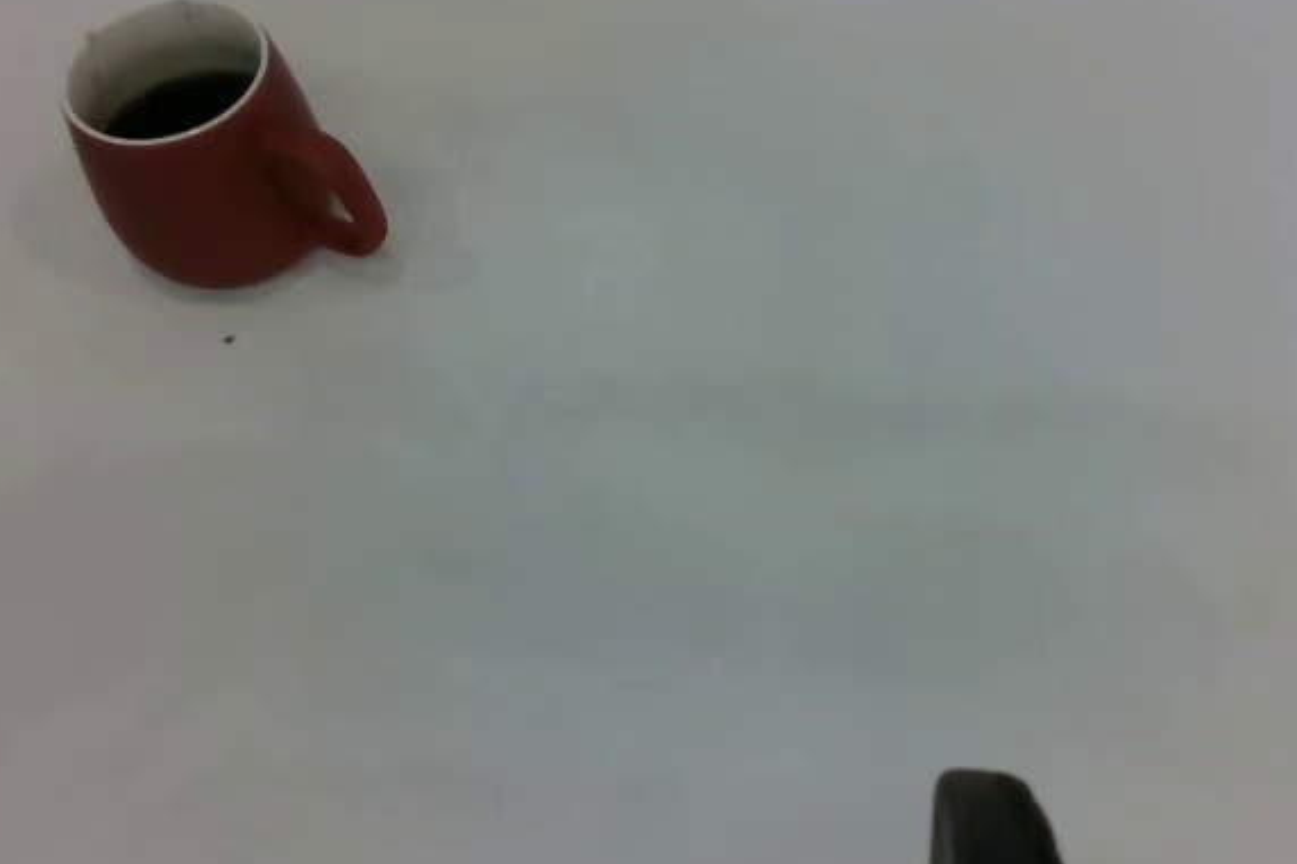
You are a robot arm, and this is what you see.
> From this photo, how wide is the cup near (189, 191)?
Close to 8.2 centimeters.
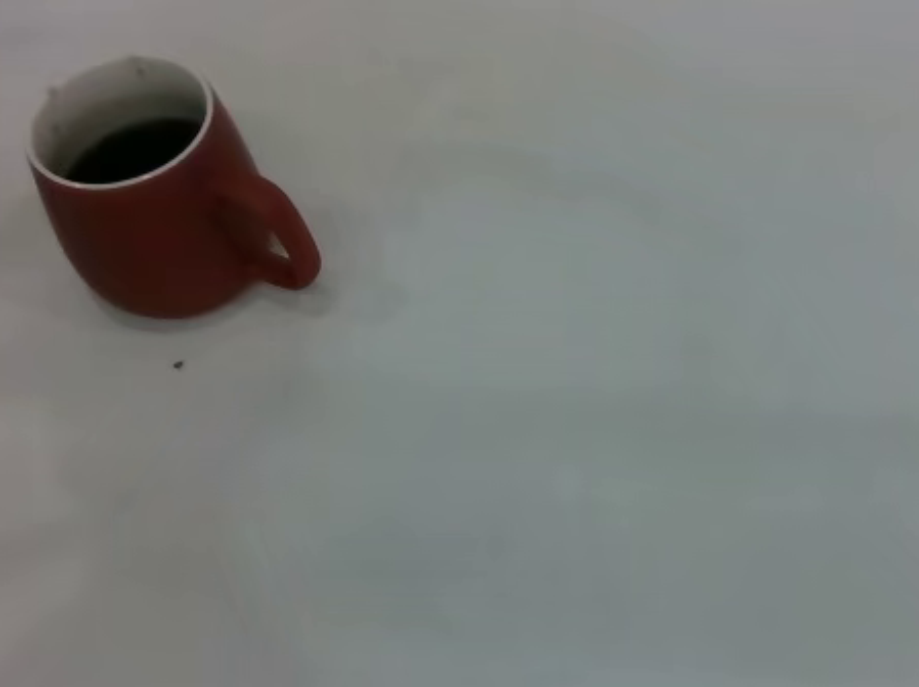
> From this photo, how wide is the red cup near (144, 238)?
Close to 8.1 centimeters.
